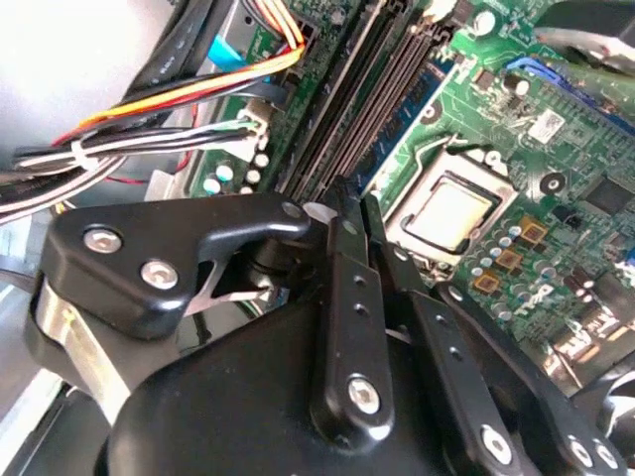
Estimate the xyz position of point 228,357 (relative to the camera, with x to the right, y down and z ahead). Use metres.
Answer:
(-0.016, 0.022, 0.070)

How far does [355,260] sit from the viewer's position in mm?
108

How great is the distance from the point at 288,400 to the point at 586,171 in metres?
0.191

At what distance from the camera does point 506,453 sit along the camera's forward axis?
66mm

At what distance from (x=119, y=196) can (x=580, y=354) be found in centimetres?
28.9

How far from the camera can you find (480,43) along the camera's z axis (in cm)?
15.8

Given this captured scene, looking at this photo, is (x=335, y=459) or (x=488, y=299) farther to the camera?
(x=488, y=299)

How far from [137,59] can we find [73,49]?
0.028m

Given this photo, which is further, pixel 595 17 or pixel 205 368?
pixel 595 17

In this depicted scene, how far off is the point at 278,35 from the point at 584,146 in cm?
15.0

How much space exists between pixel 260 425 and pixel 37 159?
0.115 m

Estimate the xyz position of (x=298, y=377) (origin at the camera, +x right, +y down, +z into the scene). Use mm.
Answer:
(-3, 26, 73)

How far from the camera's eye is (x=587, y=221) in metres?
0.203

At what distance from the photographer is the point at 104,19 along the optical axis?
169mm

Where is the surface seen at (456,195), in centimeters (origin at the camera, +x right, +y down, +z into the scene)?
(6.8, -1.9, 18.9)

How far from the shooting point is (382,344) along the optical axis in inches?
3.13

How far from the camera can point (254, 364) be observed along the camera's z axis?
2.79 inches

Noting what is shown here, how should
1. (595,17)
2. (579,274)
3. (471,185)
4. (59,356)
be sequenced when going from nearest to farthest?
(59,356) < (595,17) < (471,185) < (579,274)

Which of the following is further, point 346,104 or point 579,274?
point 579,274

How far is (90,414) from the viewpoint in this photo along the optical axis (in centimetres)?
22.8

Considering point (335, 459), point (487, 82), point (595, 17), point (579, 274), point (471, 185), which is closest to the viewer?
point (335, 459)

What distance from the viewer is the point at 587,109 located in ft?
0.570

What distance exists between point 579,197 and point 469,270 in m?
0.065
